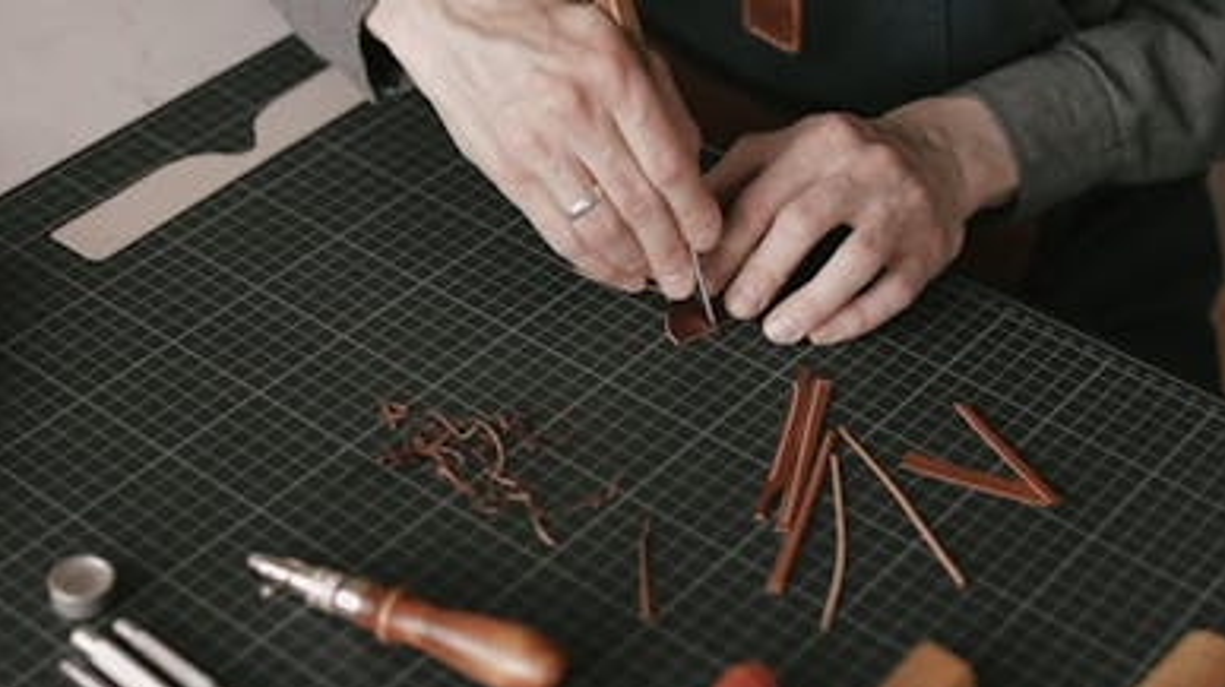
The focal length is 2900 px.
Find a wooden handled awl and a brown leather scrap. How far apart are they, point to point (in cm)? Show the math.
Wooden handled awl: pixel (425, 628), depth ~ 112.8 cm
Brown leather scrap: pixel (783, 447), depth ~ 121.7 cm
Offset in the image plane ~ 16.2 cm
Depth offset = 121.7 - 112.8 = 8.9 cm
Straight-line distance = sqrt(offset in the image plane**2 + depth offset**2) = sqrt(16.2**2 + 8.9**2) = 18.5 cm
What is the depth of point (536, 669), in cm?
111.3
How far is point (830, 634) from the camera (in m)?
1.145
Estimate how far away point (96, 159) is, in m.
1.391
